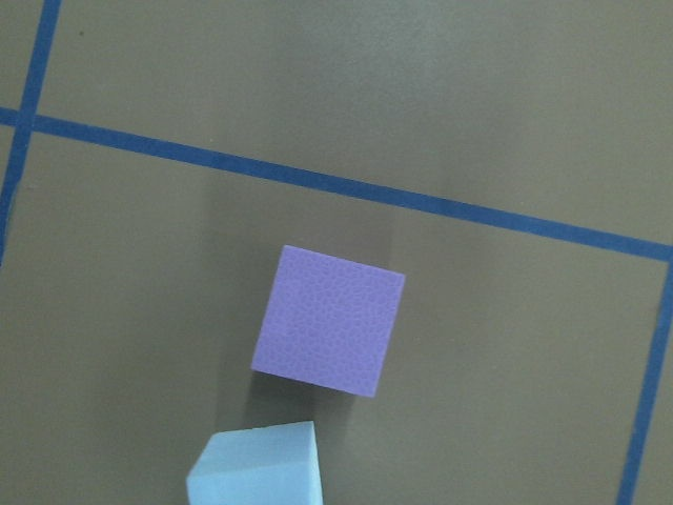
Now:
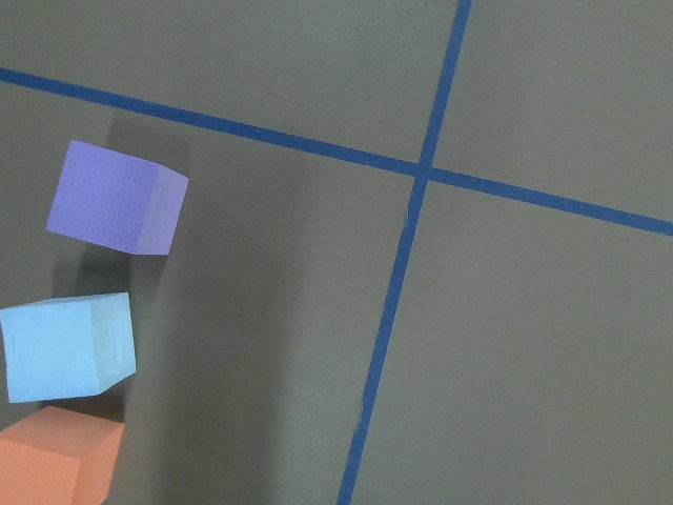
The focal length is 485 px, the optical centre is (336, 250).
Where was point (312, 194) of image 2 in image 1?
[542, 288]
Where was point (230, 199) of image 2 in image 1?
[440, 297]
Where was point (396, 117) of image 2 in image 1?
[642, 191]
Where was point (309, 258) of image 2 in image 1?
[540, 369]
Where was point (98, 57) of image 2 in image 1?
[268, 120]
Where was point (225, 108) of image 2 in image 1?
[431, 183]
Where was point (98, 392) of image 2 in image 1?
out of view
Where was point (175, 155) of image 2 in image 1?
[369, 243]
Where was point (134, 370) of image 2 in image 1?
out of view
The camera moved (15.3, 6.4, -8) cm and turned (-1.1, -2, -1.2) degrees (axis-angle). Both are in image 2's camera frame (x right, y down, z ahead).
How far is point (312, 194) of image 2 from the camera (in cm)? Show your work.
Match in image 1: (542, 288)
Lens distortion: small
With the camera's turn undone = (542, 288) rotated by (1.1, 2, 1.2) degrees = (561, 284)
Parallax in x = 561 − 312 = 249 px
Pixels from centre = 561 − 336 = 225 px
Depth = (focal length × move right − pixels from centre × move ahead) / parallax = (485 × 15.3 − 225 × (-8)) / 249 = (7420.5 − (-1800)) / 249 = 9220.5 / 249 = 37.0 cm
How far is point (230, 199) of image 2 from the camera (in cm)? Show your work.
Match in image 1: (440, 297)
Lens distortion: small
With the camera's turn undone = (440, 297) rotated by (1.1, 2, 1.2) degrees = (457, 290)
Parallax in x = 457 − 230 = 227 px
Pixels from centre = 457 − 336 = 121 px
Depth = (focal length × move right − pixels from centre × move ahead) / parallax = (485 × 15.3 − 121 × (-8)) / 227 = (7420.5 − (-968)) / 227 = 8388.5 / 227 = 37.0 cm
